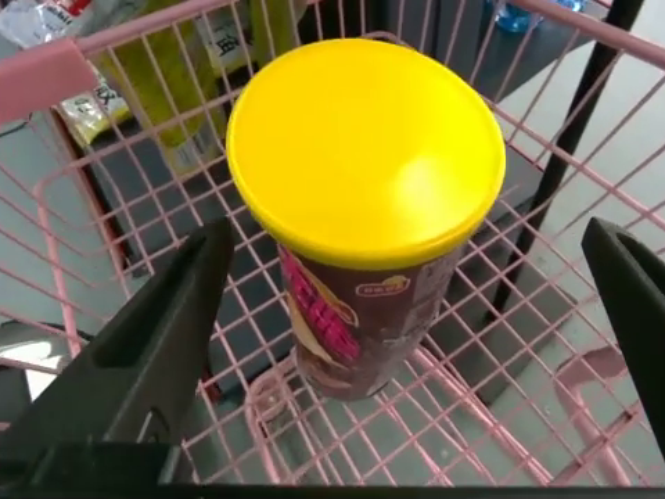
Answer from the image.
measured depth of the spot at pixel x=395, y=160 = 119 millimeters
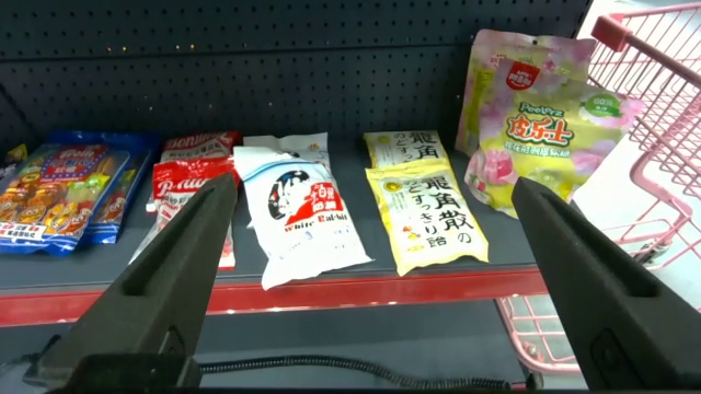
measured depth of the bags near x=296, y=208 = 459 millimeters
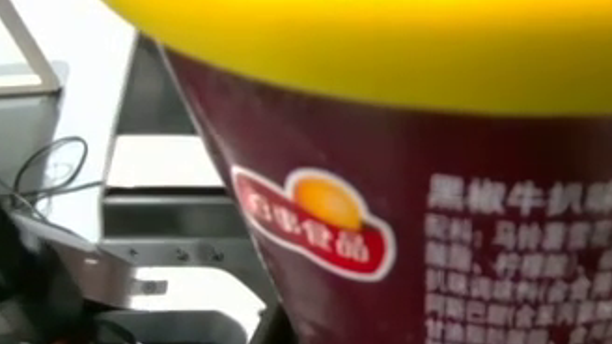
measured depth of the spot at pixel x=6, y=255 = 324 millimeters
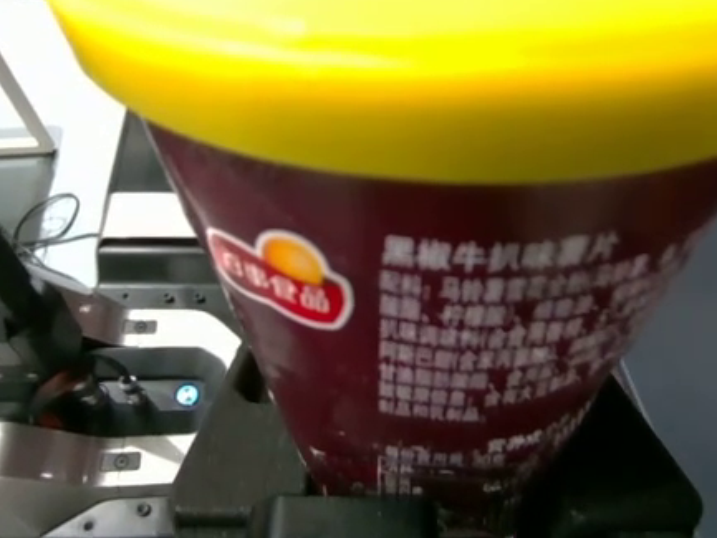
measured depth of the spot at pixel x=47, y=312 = 319 millimeters
